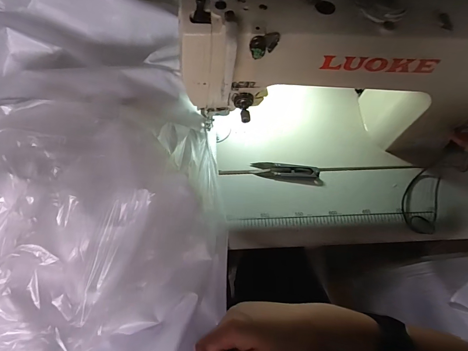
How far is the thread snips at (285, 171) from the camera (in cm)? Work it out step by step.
Edge pixels: (251, 166), (320, 170)
Physical size: about 10.5 cm
Size in the image = sqrt((320 - 251)^2 + (170 - 166)^2) = 69 px
Focal length: about 320 px
Distance = focal length * physical size / size in the image = 320 * 10.5 / 69 = 48.7 cm
